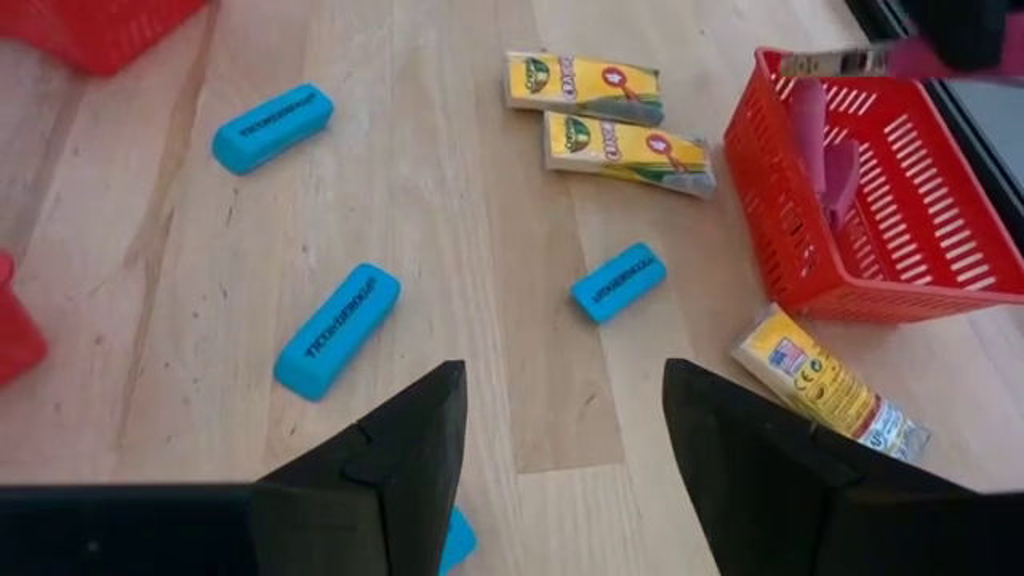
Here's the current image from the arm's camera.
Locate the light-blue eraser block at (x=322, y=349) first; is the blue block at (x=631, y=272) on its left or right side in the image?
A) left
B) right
B) right
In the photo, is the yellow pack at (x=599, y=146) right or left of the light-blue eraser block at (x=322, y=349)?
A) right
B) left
A) right
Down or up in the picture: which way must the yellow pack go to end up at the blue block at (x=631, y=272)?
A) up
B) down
B) down
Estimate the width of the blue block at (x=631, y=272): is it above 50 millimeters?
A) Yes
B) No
B) No
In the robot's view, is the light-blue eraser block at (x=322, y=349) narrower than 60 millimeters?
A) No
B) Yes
B) Yes
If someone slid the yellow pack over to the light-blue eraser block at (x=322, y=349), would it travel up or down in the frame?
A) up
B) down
B) down
